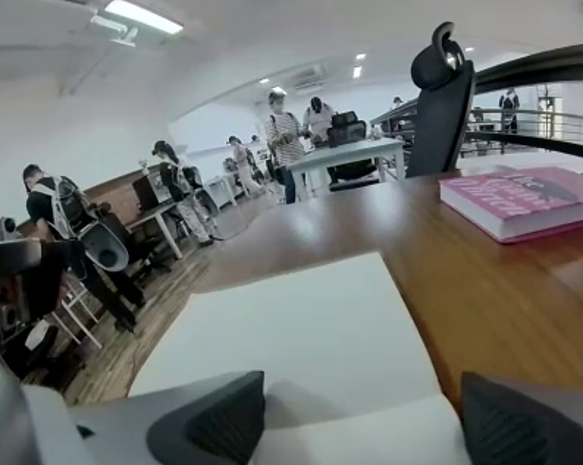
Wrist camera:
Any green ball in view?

no

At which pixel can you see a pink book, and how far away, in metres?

(529, 201), 0.14 metres

